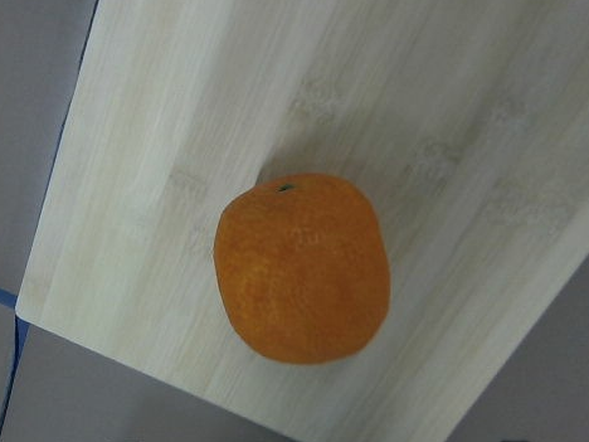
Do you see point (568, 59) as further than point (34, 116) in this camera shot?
No

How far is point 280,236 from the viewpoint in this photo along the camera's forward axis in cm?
18.5

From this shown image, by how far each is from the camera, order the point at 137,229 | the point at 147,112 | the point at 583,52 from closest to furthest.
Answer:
1. the point at 583,52
2. the point at 147,112
3. the point at 137,229

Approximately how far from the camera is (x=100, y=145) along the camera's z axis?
24.1cm

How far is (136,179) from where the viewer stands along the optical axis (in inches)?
9.65

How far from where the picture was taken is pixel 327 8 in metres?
0.211

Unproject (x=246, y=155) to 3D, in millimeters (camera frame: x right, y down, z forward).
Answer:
(-19, -26, 236)

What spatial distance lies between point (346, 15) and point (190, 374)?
0.590 feet

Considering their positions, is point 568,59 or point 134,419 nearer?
point 568,59

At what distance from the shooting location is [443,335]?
261mm

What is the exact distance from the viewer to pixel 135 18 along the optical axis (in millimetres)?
219

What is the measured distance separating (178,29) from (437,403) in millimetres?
201

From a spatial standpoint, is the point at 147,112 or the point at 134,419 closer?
the point at 147,112

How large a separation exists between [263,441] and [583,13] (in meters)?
0.277

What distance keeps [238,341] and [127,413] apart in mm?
122

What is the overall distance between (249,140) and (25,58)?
12.3 cm

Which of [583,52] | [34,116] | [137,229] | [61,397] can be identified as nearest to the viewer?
[583,52]

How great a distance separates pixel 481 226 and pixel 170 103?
5.20 inches

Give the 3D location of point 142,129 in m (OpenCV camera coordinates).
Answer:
(-0.061, -0.037, 0.236)

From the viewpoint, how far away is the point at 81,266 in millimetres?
266

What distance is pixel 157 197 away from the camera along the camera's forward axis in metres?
0.247

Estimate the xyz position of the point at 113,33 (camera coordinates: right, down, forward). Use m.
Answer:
(-0.068, -0.070, 0.222)

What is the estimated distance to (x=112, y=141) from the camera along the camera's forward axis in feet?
0.786
